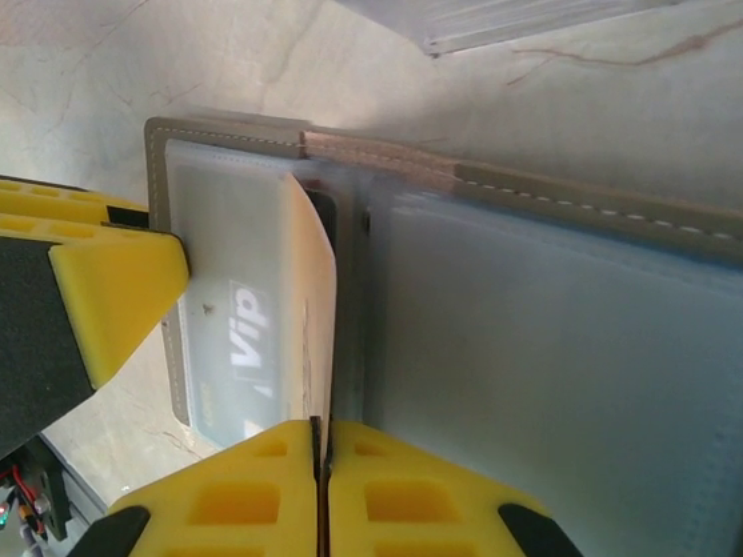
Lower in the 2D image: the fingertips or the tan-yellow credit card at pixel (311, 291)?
The fingertips

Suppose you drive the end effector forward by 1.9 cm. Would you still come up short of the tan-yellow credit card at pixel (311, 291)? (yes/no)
Yes

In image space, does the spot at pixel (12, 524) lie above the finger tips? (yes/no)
No

